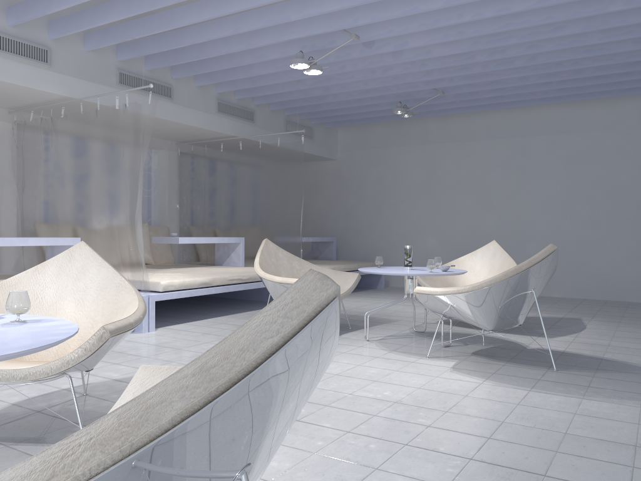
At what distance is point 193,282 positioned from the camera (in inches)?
192

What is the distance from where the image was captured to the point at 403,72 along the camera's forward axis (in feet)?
18.6

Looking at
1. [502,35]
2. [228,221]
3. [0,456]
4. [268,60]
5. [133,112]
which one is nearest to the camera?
[0,456]

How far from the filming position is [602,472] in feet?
6.21

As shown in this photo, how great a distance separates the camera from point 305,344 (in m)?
0.71

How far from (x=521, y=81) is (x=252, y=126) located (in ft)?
10.7

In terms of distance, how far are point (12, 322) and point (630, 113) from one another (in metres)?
7.27

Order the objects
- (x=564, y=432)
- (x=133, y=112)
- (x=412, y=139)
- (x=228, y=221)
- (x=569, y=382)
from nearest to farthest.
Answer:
(x=564, y=432), (x=569, y=382), (x=133, y=112), (x=228, y=221), (x=412, y=139)

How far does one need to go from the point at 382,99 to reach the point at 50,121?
3.80 metres

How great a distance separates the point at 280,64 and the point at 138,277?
2.60 meters

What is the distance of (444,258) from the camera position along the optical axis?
810 cm

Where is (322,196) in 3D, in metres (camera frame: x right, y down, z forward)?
(0.03, -0.72, 9.19)

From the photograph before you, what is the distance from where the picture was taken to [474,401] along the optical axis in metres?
2.68

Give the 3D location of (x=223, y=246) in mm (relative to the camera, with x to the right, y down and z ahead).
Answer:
(-1191, 73, 6794)

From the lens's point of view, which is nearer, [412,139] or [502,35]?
[502,35]

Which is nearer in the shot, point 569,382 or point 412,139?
point 569,382

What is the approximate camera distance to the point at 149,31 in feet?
15.1

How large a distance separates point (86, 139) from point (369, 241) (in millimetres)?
4862

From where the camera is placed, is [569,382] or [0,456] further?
[569,382]

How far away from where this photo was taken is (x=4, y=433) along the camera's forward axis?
220 cm

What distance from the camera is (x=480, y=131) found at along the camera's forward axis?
25.6 feet

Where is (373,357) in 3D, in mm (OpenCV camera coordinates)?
(346, 763, 3628)

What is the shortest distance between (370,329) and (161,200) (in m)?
3.87
